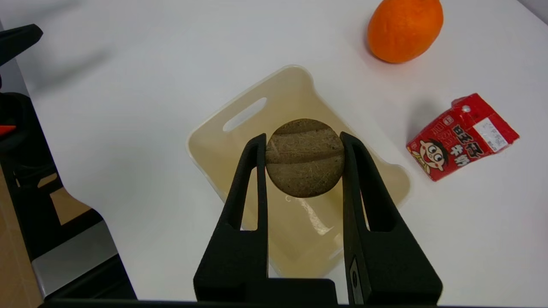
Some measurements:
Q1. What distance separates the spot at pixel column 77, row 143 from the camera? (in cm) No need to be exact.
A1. roughly 31 cm

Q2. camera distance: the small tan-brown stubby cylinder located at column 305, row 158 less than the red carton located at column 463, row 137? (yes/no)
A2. yes

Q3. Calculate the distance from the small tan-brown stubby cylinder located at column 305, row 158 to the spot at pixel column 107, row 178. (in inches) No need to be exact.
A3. roughly 11 in

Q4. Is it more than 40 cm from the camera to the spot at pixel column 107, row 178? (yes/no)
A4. no

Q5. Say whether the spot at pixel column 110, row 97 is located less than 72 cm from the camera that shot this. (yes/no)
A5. yes

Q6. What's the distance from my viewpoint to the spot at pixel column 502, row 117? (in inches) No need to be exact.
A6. roughly 13 in

